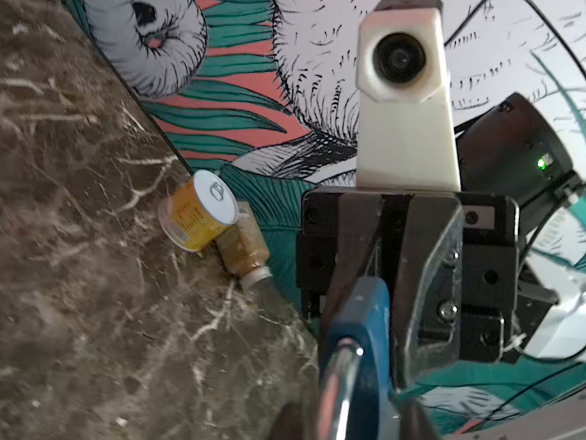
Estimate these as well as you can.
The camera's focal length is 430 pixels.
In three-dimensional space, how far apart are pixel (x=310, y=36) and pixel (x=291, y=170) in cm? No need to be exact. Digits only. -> 20
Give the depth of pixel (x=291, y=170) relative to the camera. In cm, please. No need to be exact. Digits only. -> 71
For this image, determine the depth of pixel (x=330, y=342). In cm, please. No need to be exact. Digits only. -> 10
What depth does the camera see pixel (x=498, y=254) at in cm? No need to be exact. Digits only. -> 19
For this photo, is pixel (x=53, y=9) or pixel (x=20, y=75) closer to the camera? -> pixel (x=20, y=75)
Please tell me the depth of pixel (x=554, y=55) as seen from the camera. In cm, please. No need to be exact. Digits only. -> 56
